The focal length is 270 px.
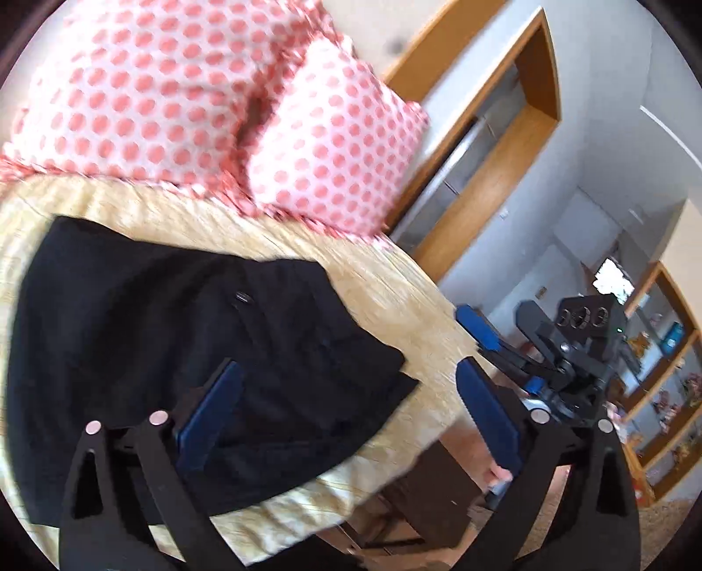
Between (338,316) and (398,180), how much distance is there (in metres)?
0.473

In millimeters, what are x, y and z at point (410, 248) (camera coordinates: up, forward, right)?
(282, 1935, 446)

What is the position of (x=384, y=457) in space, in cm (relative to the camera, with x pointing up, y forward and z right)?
(-16.7, 22.4, 3.4)

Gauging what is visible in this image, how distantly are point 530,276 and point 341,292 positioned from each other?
4572 mm

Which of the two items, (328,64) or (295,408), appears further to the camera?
(328,64)

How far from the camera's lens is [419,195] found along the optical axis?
158.7cm

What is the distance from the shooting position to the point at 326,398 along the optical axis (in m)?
0.232

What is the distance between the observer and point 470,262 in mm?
1946

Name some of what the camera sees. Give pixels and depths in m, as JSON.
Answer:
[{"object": "black pants", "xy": [185, 342], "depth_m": 0.174}, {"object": "yellow bedspread", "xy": [395, 299], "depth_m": 0.529}]

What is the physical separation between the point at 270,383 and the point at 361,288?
29.6 cm

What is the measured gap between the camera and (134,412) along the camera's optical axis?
0.394 ft

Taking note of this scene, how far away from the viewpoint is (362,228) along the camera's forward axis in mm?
645

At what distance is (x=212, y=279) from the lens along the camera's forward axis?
0.234 m

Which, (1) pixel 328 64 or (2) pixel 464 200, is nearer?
(1) pixel 328 64

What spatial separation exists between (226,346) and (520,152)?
2020 millimetres

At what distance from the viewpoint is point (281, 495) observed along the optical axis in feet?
0.485

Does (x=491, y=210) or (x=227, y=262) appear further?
(x=491, y=210)

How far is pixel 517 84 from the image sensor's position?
3.696 ft
